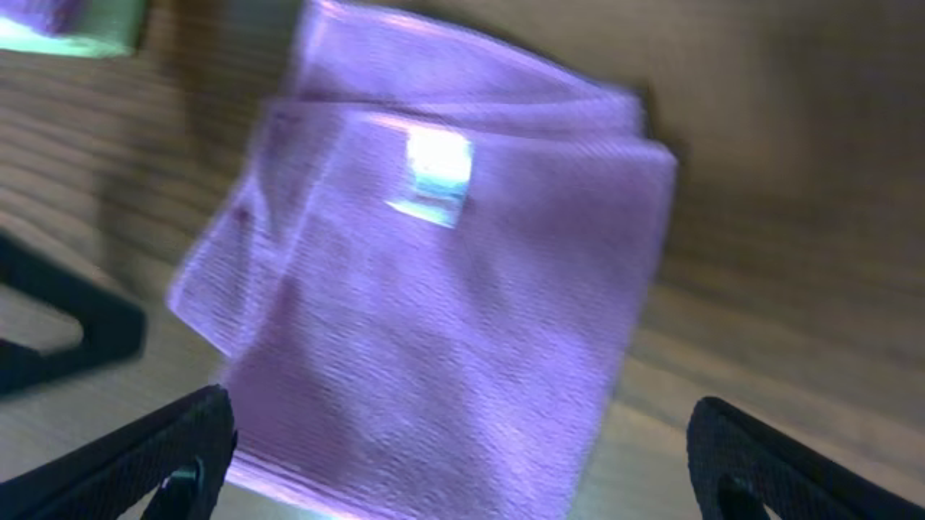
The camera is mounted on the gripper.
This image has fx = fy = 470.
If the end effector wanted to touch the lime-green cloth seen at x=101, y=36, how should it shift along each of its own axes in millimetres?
Left: 170 mm, up: 75 mm and forward: 171 mm.
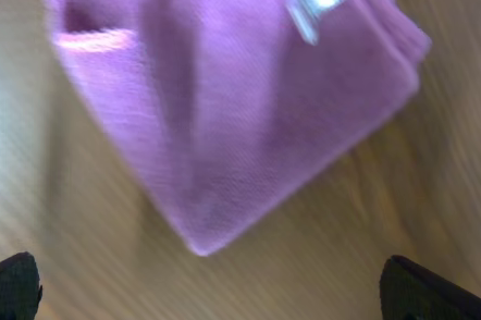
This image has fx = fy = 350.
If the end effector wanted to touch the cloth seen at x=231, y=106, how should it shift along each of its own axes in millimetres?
Right: 12 mm, up: 22 mm and forward: 88 mm.
